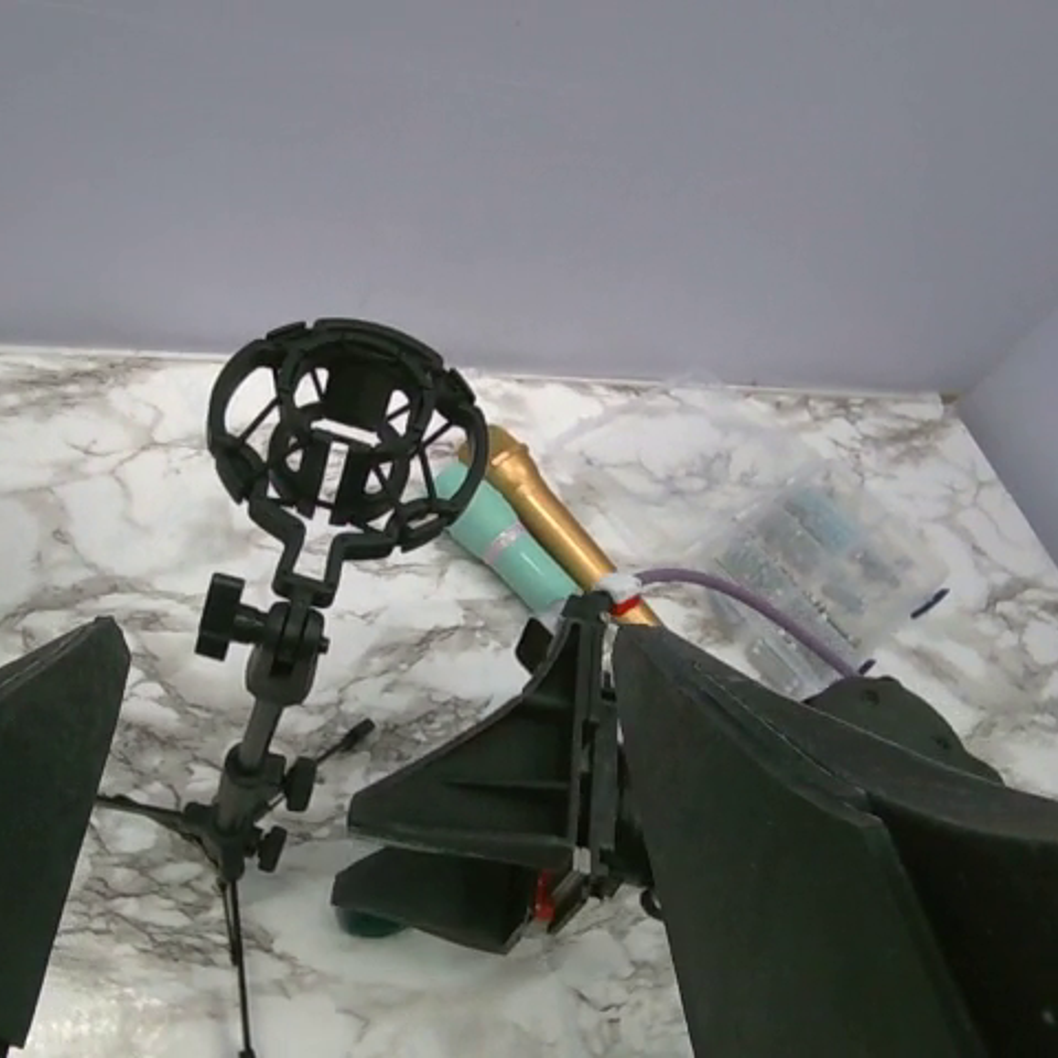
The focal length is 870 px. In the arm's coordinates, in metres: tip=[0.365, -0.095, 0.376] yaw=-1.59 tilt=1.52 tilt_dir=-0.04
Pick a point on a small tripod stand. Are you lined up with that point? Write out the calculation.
Small tripod stand: at (384, 395)
Where the gripper would land if lowered vertically: (212, 991)
Error right in the image ≈ 0.018 m
Error up in the image ≈ 0.147 m
Image right, in the arm's axes = (cos(yaw), sin(yaw)) = (cos(-1.59), sin(-1.59)) = (-0.019, -1.000)
Image up, in the arm's axes = (-sin(yaw), cos(yaw)) = (1.000, -0.019)
Move = error right × image right + error up × image up = 0.018 × (-0.019, -1.000) + 0.147 × (1.000, -0.019) = (0.147, -0.021) m
Goal = tip + move = (0.365, -0.095) + (0.147, -0.021) = (0.512, -0.116) m
Length of the move = √(0.147² + (-0.021)²) = 0.148 m
Lined up (within 0.02 m)? 0.148 ≥ 0.02, so no
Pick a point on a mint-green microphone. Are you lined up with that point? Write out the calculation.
Mint-green microphone: at (486, 530)
Where the gripper would land if lowered vertically: (212, 991)
Error right in the image ≈ 0.143 m
Error up in the image ≈ 0.283 m
Image right, in the arm's axes = (cos(yaw), sin(yaw)) = (cos(-1.59), sin(-1.59)) = (-0.019, -1.000)
Image up, in the arm's axes = (-sin(yaw), cos(yaw)) = (1.000, -0.019)
Move = error right × image right + error up × image up = 0.143 × (-0.019, -1.000) + 0.283 × (1.000, -0.019) = (0.280, -0.148) m
Goal = tip + move = (0.365, -0.095) + (0.280, -0.148) = (0.645, -0.243) m
Length of the move = √(0.280² + (-0.148)²) = 0.317 m
Lined up (within 0.02 m)? 0.317 ≥ 0.02, so no
